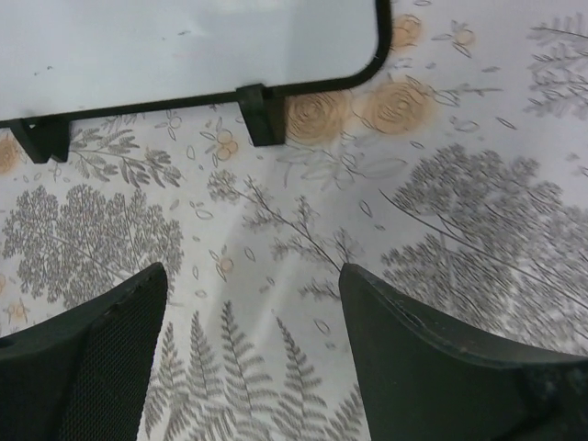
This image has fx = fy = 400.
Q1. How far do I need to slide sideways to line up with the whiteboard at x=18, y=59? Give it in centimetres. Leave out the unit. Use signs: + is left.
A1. 13.1

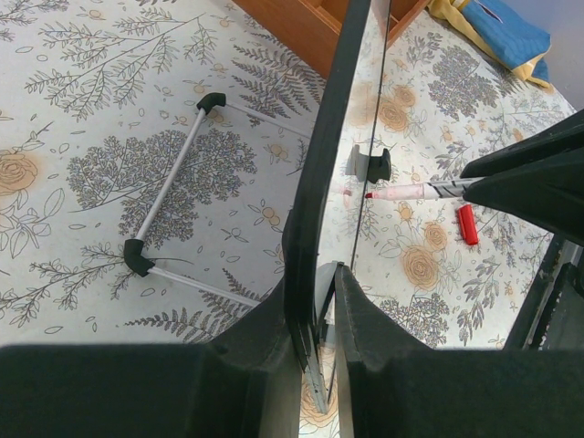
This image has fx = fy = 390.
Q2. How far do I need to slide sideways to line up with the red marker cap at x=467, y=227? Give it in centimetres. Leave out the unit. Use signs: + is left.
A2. -14.3

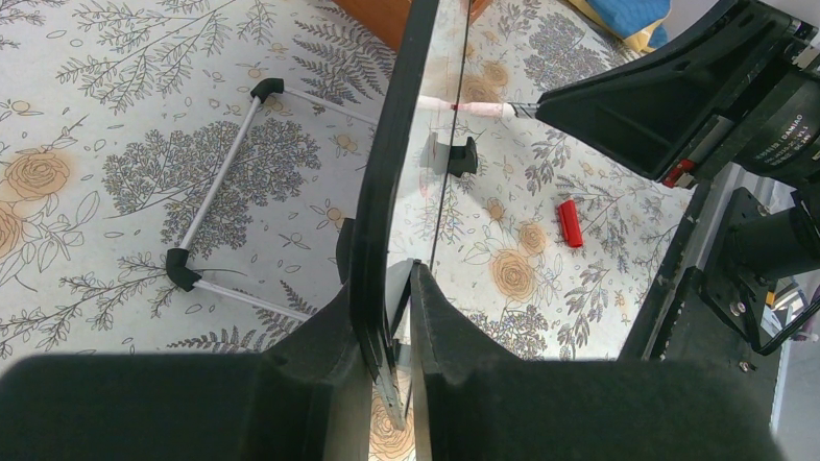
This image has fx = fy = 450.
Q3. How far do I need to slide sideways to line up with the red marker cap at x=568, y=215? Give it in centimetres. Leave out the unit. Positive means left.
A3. -14.6

